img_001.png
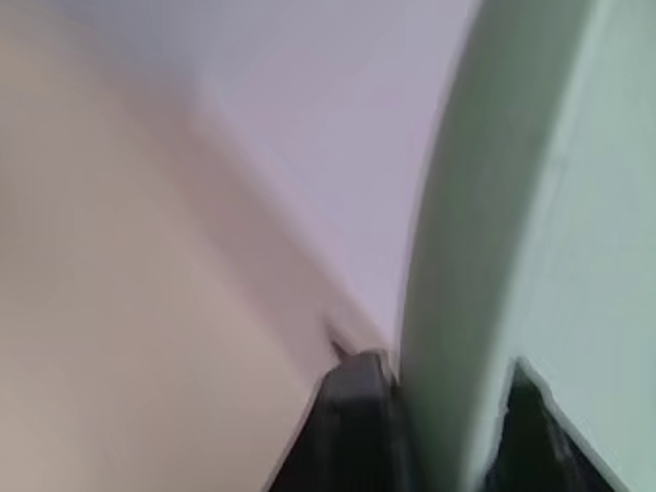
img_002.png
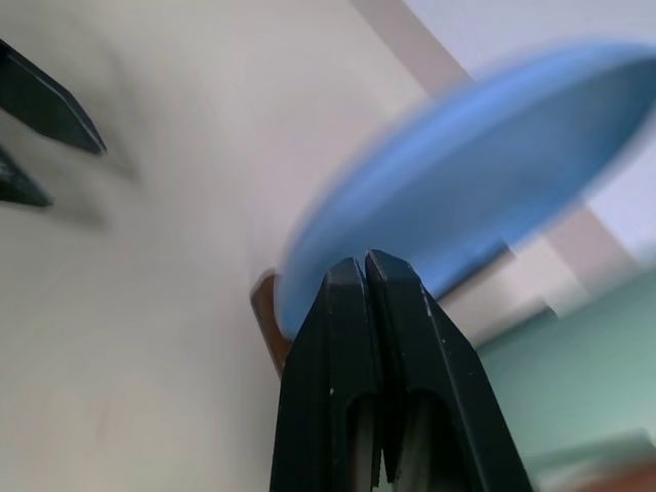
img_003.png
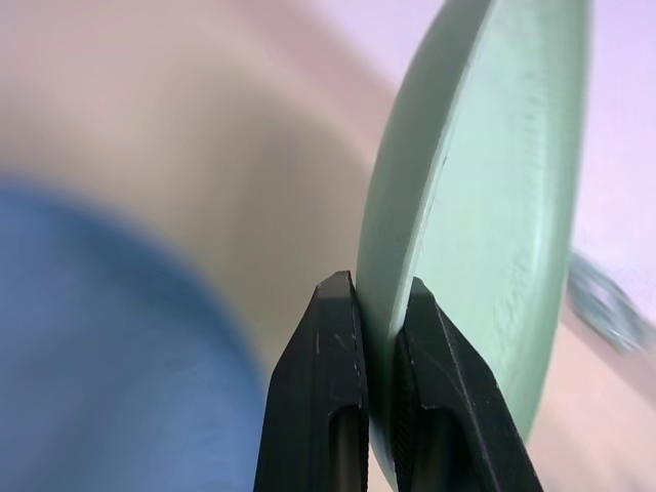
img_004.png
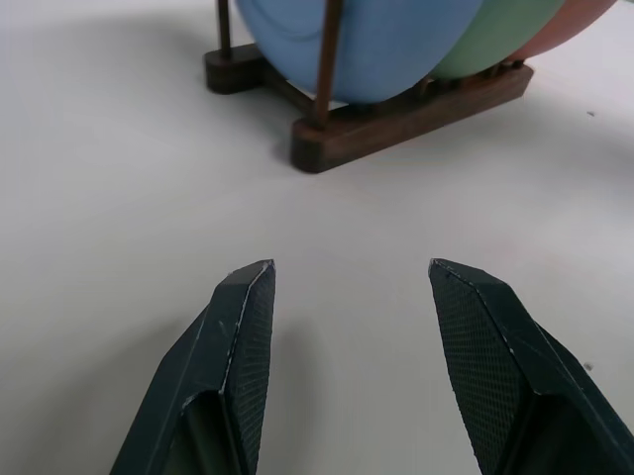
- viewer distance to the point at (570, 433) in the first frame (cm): 6.8
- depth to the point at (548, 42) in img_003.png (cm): 16.6
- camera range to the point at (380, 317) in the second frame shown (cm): 7.2
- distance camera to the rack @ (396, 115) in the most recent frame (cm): 22.5
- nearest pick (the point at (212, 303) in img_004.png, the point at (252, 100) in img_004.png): point at (212, 303) in img_004.png
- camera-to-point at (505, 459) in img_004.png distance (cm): 6.6
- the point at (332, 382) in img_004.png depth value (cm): 11.4
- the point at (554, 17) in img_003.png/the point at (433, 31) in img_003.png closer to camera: point at (433, 31) in img_003.png
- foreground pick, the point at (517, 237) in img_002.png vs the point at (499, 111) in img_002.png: point at (499, 111) in img_002.png
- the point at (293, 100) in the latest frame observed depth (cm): 24.4
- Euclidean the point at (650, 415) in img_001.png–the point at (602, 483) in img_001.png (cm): 13.0
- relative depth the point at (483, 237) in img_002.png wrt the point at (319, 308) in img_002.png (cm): 12.2
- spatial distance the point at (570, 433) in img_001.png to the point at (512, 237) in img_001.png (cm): 1.9
